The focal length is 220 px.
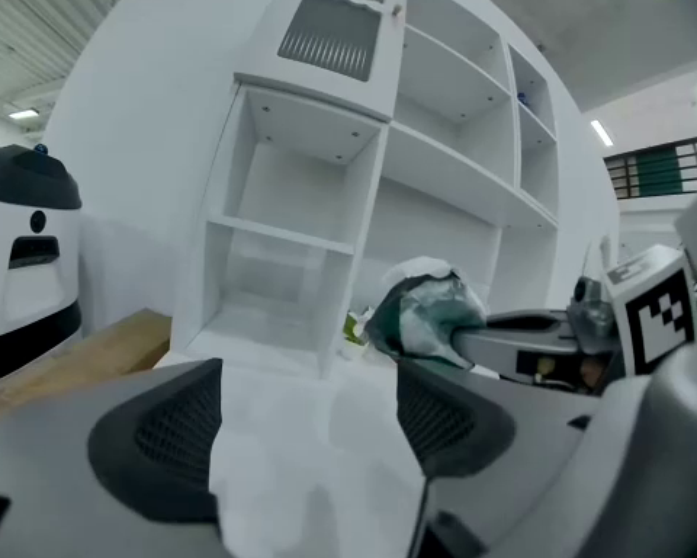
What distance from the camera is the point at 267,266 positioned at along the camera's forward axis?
2.048 ft

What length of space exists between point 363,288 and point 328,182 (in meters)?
0.338

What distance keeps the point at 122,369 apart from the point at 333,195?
0.671m

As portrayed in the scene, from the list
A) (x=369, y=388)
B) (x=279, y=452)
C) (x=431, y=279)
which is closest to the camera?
(x=431, y=279)

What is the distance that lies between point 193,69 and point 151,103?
0.642ft

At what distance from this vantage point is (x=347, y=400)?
0.356 meters

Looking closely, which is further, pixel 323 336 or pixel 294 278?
pixel 294 278

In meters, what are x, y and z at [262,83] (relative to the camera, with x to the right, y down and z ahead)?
(-0.135, -0.335, 0.270)

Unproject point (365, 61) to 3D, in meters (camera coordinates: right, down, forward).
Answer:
(0.051, -0.413, 0.311)

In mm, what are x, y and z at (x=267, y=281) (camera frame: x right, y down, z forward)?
(-242, 9, 631)

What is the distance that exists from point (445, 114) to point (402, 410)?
90.8 centimetres

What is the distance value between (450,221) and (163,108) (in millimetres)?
1081

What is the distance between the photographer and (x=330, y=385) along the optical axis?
0.385 m

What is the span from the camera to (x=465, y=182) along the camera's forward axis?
1.733 feet

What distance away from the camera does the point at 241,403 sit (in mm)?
264

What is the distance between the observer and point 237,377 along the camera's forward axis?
1.025 feet

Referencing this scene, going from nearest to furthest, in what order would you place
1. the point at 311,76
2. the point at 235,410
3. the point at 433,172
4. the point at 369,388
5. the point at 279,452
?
the point at 279,452
the point at 235,410
the point at 311,76
the point at 369,388
the point at 433,172

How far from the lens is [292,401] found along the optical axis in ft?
1.009

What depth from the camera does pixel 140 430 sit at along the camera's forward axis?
0.032 m

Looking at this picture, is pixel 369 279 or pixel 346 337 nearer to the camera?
pixel 346 337

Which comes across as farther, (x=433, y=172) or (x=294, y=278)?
(x=294, y=278)

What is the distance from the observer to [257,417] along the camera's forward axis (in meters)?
0.250

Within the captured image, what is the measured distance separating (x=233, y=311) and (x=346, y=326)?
30.3cm
